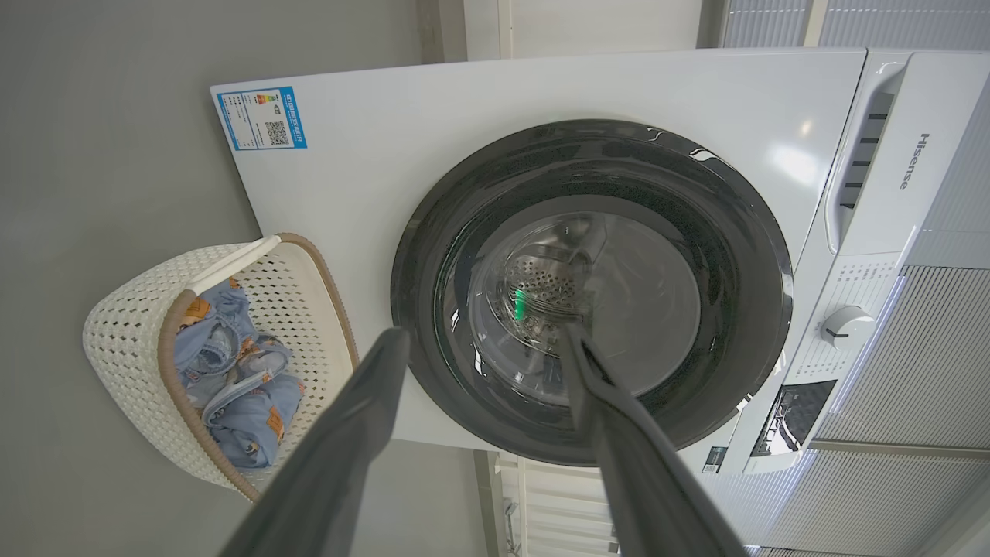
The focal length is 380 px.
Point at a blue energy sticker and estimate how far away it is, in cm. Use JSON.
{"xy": [263, 121], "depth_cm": 43.4}
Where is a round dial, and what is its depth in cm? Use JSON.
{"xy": [851, 326], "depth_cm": 41.0}
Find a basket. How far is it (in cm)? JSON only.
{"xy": [276, 265], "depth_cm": 47.3}
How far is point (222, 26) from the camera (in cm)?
46.1
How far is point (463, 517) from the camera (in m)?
1.57
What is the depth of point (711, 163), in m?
0.34
